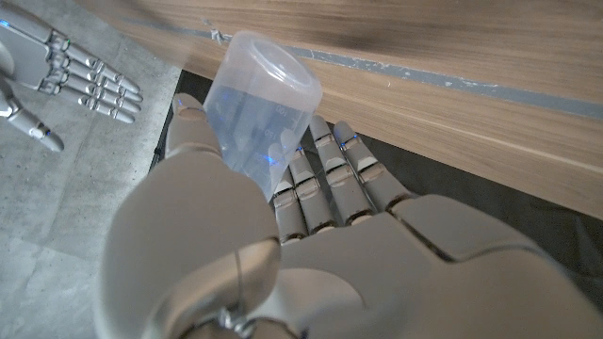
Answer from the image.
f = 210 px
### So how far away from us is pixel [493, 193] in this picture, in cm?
38.0 cm.

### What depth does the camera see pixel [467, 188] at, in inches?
15.5 in.

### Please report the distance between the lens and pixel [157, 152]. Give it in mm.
901 mm.

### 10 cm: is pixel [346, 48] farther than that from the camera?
Yes.

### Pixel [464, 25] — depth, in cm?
14.1 cm.

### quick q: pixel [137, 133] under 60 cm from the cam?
No.

